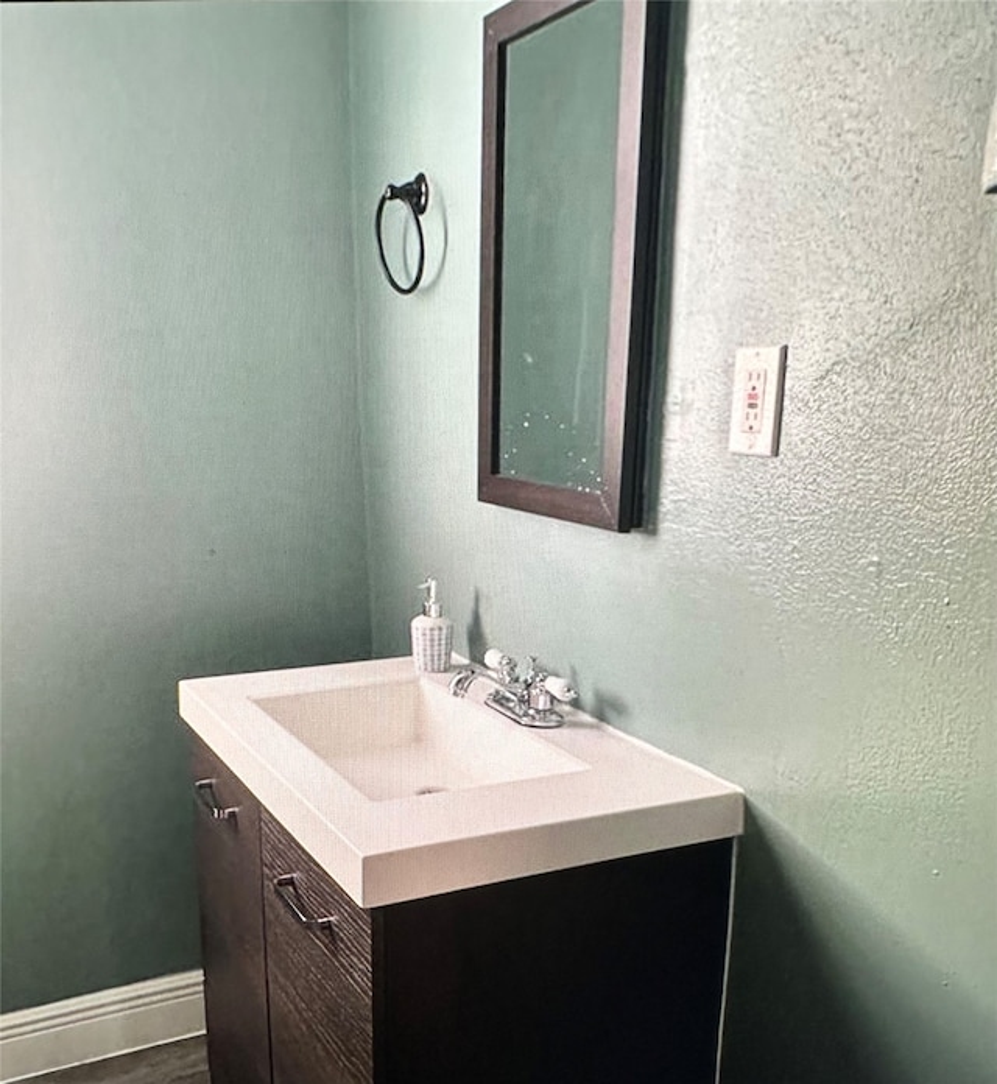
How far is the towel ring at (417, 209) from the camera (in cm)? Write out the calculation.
Edge pixels: (415, 175), (408, 296)
Physical size ~ 21.1 cm
Size in pixels = sqrt((415 - 408)**2 + (296 - 175)**2) = 121 px
Focal length ~ 1060 px
Distance from the camera = focal length * physical size / size in pixels = 1060 * 21.1 / 121 = 184.8 cm
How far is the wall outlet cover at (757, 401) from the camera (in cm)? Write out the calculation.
Edge pixels: (760, 347), (752, 456)
Physical size ~ 12.1 cm
Size in pixels = sqrt((760 - 752)**2 + (456 - 347)**2) = 109 px
Distance from the camera = focal length * physical size / size in pixels = 1060 * 12.1 / 109 = 117.7 cm
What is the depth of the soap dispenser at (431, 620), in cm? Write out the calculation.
Edge pixels: (431, 577), (431, 674)
Physical size ~ 16.1 cm
Size in pixels = 674 - 577 = 97 px
Distance from the camera = focal length * physical size / size in pixels = 1060 * 16.1 / 97 = 175.9 cm
